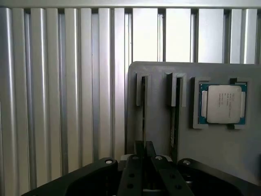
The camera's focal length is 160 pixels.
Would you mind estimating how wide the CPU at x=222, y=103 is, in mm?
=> In reality, the CPU at x=222, y=103 is 51 mm wide.
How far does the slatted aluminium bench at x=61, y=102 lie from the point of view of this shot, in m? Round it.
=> The camera sees the slatted aluminium bench at x=61, y=102 at a depth of 0.20 m.
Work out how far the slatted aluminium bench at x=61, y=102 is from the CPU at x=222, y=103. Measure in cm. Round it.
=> A straight line from the slatted aluminium bench at x=61, y=102 to the CPU at x=222, y=103 would be 19 cm long.
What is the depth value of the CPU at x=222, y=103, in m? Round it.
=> The range from the camera to the CPU at x=222, y=103 is 0.17 m.
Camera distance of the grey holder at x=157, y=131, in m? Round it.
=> From the viewpoint of this photo, the grey holder at x=157, y=131 is 0.19 m away.
